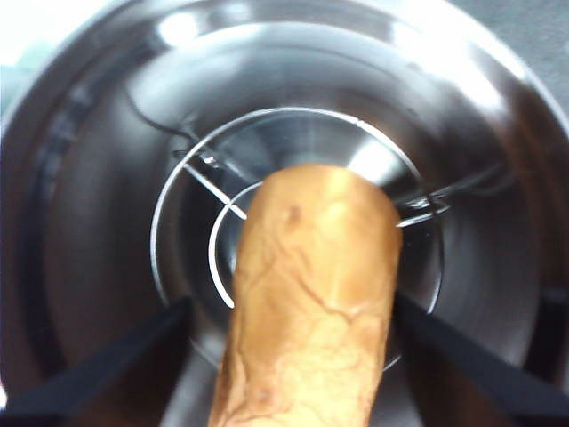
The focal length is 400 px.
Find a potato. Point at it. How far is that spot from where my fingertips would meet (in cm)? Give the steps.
Where the fingertips would meet: pixel (294, 308), depth ≈ 12.3 cm
Potato: pixel (312, 302), depth ≈ 10.0 cm
Ahead = object depth − fingertip depth = 10.0 − 12.3 = -2.3 cm
Right of the fingertips ≈ 0.4 cm
Down from the fingertips ≈ -0.7 cm
Straight-line distance = √(ahead² + right² + down²) = √((-2.3)² + 0.4² + (-0.7)²) = 2.4 cm
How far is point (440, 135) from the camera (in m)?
0.126
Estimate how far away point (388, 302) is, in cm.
10.8
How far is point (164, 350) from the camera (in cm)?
10.1
